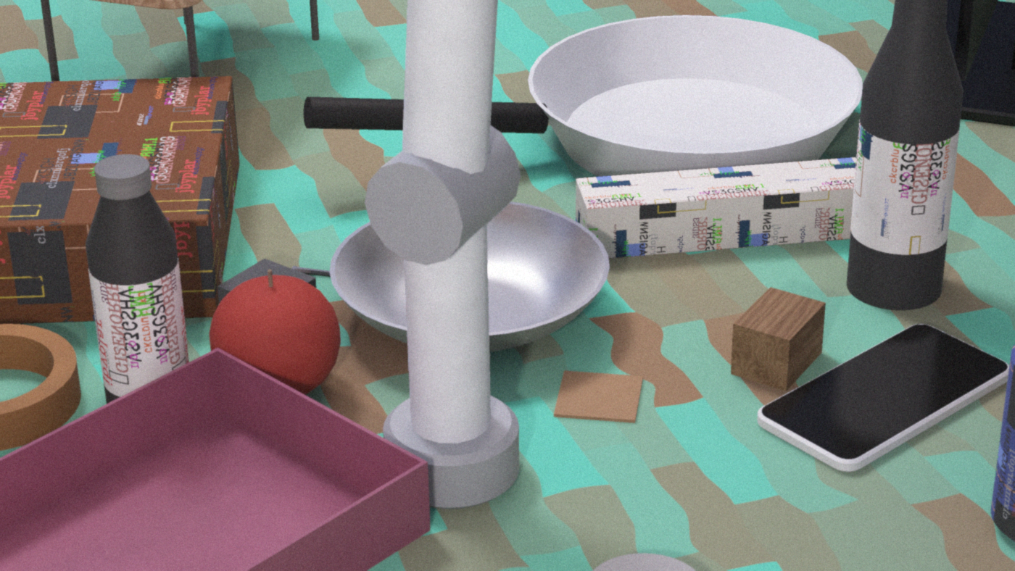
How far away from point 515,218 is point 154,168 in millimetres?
234

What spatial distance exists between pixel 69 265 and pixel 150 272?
14.1 cm

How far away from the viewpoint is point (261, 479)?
1.12m

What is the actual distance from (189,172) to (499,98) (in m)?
0.33

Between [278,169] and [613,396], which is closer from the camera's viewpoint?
[613,396]

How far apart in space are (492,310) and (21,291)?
0.956 ft

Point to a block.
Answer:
(777, 338)

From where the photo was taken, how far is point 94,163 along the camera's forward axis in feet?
4.31

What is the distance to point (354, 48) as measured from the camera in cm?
164.3

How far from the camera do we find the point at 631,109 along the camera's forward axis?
60.10 inches

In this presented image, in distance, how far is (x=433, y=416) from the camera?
1088mm

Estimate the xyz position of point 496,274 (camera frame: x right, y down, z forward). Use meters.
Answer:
(-0.007, -0.007, 1.314)

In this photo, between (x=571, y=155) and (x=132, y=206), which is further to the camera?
(x=571, y=155)

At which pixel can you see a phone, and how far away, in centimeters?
(883, 397), 117.6 centimeters

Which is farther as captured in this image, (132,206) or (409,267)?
(132,206)

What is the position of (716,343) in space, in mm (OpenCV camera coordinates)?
(127, 36, 1245)

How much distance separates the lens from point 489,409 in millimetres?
1104

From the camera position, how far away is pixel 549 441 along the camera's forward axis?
1156 mm

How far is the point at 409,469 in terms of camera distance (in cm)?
105.7
